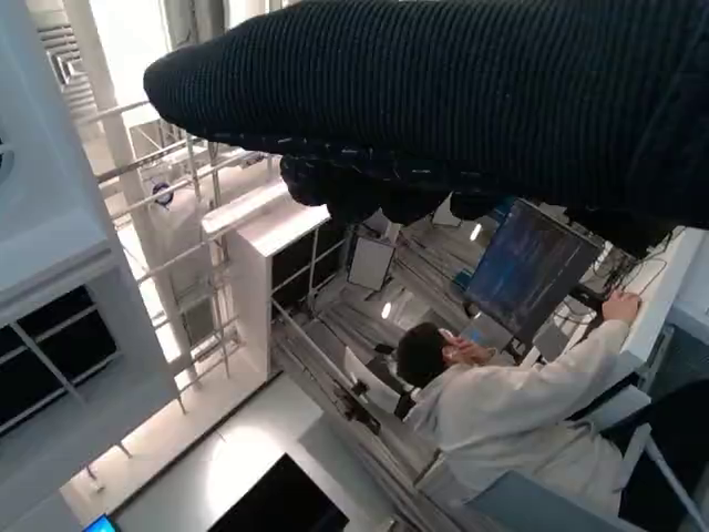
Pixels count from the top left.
Input: Distance of the surface at (x=404, y=106) from the lens (centimetres)?
Output: Roughly 7 centimeters
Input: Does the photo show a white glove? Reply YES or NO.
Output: NO
Input: From this vantage point, how far off is the surface at (x=363, y=32) (centimetres)?
Output: Roughly 7 centimeters
Input: Camera-to-glove seen at (x=465, y=100) range (centimetres)?
Output: Roughly 6 centimeters
